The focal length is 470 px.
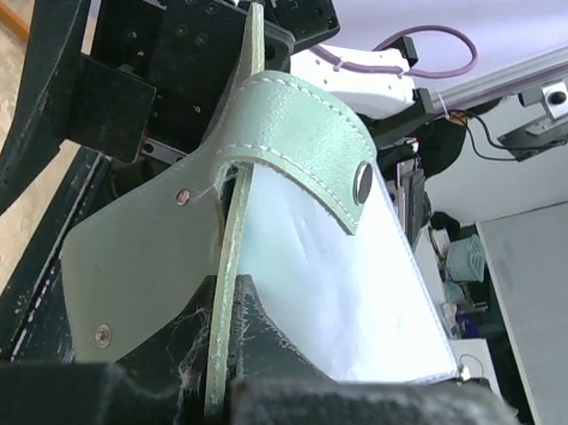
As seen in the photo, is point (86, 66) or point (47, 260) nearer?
point (86, 66)

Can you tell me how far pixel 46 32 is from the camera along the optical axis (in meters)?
0.187

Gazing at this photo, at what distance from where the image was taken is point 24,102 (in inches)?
7.32

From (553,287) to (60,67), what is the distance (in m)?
3.371

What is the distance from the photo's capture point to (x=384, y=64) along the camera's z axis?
474mm

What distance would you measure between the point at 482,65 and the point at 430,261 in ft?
8.357

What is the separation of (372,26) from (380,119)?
1.095ft

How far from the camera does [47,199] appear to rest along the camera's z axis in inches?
21.88

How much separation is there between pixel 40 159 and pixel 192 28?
0.306ft

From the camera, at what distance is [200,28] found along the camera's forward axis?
21.6cm

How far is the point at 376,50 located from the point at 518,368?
9.248 ft

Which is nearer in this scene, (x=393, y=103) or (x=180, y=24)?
(x=180, y=24)

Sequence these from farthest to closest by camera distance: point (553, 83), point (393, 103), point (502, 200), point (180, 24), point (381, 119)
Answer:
point (502, 200), point (553, 83), point (381, 119), point (393, 103), point (180, 24)

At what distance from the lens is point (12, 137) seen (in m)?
0.184

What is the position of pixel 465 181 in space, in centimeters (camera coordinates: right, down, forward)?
(122.5, -21.2, 322.2)

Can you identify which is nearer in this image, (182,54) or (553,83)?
(182,54)

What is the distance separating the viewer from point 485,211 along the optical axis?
3434 millimetres

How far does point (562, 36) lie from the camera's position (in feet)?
2.608

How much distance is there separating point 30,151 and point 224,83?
9.6cm

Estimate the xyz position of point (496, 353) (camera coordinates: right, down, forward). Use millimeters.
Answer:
(1289, 859, 2904)

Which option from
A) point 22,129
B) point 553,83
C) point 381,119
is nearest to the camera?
point 22,129

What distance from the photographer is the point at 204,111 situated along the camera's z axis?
24.6 centimetres

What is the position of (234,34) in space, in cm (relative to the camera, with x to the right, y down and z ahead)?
(-2.4, -8.4, 21.8)
